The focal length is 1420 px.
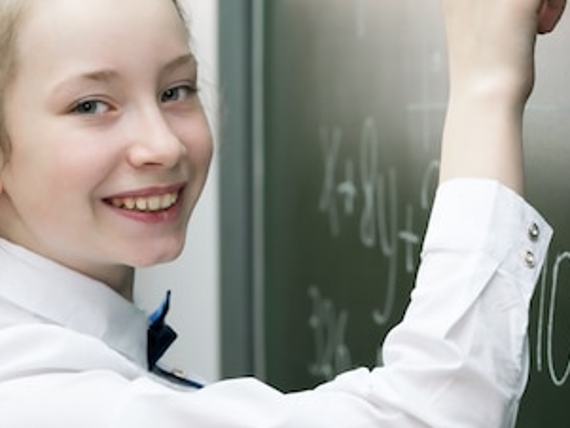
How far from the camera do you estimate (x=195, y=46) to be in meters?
2.06

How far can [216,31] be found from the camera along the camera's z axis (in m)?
2.03

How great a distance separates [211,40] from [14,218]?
3.11 feet

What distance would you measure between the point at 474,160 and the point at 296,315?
3.22ft

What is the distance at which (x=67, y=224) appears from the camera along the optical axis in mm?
1097

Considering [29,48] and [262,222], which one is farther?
[262,222]

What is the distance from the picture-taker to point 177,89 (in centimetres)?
113

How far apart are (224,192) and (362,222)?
486mm

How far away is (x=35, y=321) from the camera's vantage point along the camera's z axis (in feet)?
3.69

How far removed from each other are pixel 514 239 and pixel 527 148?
0.32 m

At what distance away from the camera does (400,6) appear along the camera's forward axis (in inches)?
57.5

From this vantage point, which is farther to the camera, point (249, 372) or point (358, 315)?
point (249, 372)

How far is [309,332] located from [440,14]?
59cm

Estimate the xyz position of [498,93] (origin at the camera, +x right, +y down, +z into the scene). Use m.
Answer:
(0.14, -0.08, 0.93)

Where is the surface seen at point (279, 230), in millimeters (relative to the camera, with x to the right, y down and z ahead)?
(-8, 22, 1936)

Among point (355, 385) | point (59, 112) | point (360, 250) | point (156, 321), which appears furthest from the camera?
point (360, 250)

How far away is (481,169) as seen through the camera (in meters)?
0.91

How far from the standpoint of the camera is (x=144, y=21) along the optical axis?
42.8 inches

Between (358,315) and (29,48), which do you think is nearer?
(29,48)

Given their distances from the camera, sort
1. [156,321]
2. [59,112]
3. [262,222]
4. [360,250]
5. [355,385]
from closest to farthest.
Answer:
[355,385]
[59,112]
[156,321]
[360,250]
[262,222]

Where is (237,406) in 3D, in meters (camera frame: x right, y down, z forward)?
(-0.03, 0.12, 0.90)

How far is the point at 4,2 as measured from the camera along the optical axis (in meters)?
1.13

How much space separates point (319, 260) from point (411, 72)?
39 centimetres
